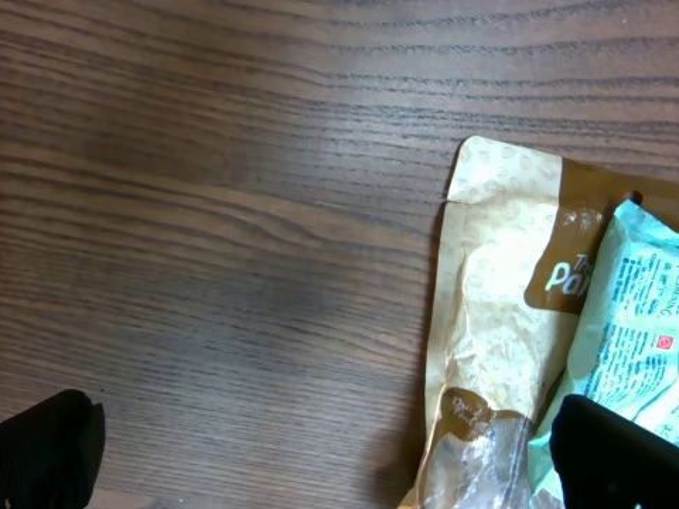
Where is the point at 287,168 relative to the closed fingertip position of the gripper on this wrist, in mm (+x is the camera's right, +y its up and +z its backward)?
(-15, 68, -90)

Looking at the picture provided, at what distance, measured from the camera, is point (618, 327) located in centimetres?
18.1

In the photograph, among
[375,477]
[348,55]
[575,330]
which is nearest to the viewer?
[348,55]

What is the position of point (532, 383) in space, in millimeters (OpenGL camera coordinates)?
(81, -54, -197)

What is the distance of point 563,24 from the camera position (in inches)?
7.07

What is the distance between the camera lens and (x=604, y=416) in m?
0.083

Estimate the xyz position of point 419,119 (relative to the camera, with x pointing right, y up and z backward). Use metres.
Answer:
(0.031, 0.054, -0.184)

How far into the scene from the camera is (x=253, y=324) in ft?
0.666

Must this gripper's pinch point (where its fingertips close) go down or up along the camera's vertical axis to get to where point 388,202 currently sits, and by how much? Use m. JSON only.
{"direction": "up", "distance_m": 0.055}

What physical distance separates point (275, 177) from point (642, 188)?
0.156 meters

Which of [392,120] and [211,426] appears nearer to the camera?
[392,120]

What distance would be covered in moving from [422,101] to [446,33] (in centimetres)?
2.6

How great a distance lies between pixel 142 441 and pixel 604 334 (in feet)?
0.685

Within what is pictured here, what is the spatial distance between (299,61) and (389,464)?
19.3cm

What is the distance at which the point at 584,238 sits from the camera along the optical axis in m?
0.197

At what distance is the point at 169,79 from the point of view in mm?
171

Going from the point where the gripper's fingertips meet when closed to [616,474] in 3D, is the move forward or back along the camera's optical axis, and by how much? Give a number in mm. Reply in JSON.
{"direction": "back", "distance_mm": 17}

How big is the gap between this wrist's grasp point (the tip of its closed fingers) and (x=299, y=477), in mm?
156

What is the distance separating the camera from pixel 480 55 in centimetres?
18.0

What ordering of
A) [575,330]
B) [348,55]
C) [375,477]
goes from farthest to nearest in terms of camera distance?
[375,477]
[575,330]
[348,55]

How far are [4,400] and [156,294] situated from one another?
9.1 centimetres

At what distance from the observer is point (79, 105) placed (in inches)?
6.68

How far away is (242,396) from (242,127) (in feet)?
0.399

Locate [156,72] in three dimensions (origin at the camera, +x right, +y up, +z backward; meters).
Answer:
(-0.069, 0.069, -0.169)

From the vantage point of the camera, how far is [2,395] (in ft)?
0.660

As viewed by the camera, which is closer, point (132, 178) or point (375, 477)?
point (132, 178)
